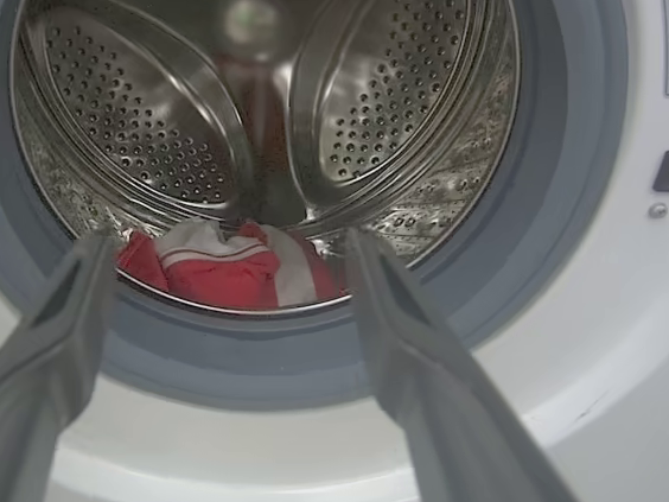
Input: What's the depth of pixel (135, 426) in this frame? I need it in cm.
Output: It's 38 cm away.
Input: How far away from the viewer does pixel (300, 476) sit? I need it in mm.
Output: 412 mm or so.
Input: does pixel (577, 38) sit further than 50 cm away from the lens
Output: No
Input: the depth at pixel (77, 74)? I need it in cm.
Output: 62 cm, roughly.
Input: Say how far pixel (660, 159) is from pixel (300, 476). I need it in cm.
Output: Just about 29 cm.
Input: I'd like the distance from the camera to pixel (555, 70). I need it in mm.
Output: 294 mm.
